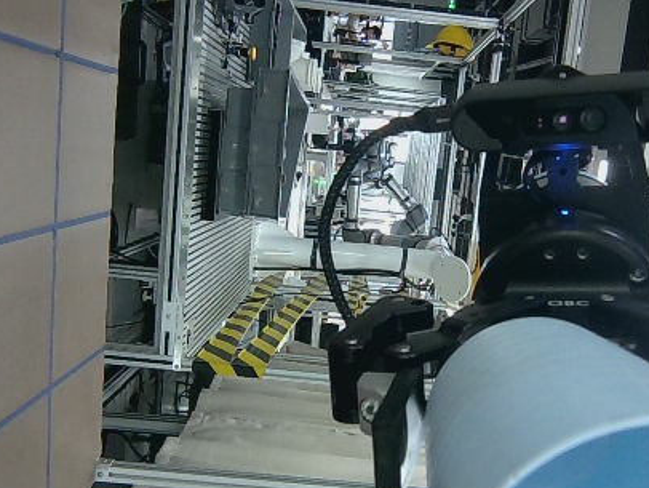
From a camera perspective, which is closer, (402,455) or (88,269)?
(402,455)

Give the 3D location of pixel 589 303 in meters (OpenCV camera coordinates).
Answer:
(0.089, 0.020, 0.242)

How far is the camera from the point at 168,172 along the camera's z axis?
1.89m

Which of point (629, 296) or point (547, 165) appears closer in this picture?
point (629, 296)

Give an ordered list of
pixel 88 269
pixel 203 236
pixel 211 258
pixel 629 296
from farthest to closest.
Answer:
pixel 211 258 → pixel 203 236 → pixel 88 269 → pixel 629 296

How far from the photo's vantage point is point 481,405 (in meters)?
0.15

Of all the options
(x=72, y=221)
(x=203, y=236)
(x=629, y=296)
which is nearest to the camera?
(x=629, y=296)

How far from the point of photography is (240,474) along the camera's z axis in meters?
1.35

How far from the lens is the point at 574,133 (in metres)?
0.28

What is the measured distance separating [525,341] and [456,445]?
3.7 cm

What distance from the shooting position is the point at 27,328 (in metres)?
1.04

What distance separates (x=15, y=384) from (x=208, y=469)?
0.47m

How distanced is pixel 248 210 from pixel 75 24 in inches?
42.32

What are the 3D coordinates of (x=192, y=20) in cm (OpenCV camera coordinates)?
(-31.9, -54.5, 185.8)

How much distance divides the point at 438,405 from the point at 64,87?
1.01 meters

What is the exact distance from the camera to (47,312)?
1.09m

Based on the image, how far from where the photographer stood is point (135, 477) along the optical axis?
1.37m

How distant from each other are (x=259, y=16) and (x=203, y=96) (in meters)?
0.44

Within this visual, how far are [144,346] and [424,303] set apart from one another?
6.047 feet

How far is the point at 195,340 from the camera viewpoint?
2177 millimetres

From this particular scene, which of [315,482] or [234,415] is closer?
[315,482]

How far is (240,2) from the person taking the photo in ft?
6.86

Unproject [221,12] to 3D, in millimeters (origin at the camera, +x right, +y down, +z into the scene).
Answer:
(-276, -625, 2054)
